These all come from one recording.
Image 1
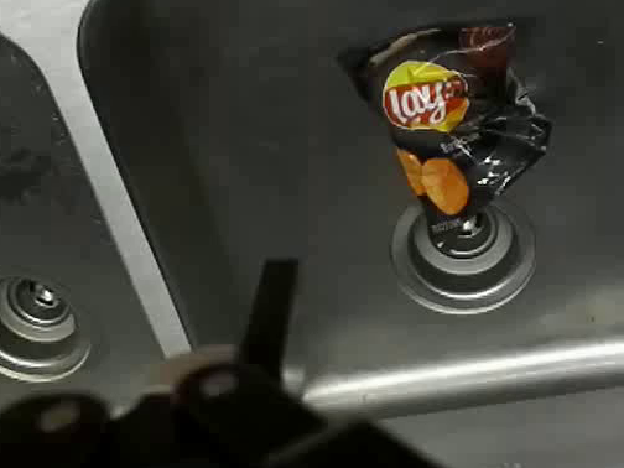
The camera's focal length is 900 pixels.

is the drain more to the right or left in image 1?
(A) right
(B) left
(A) right
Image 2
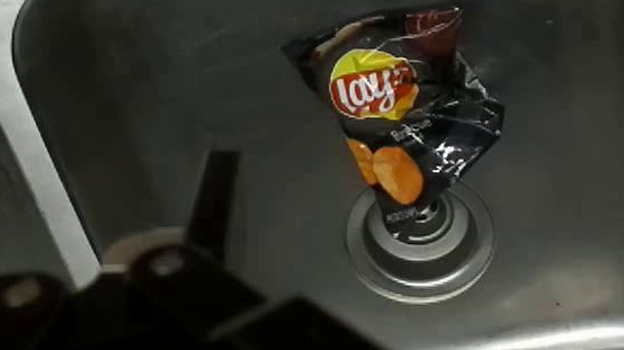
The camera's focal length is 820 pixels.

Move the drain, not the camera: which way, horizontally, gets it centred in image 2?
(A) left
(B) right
(A) left
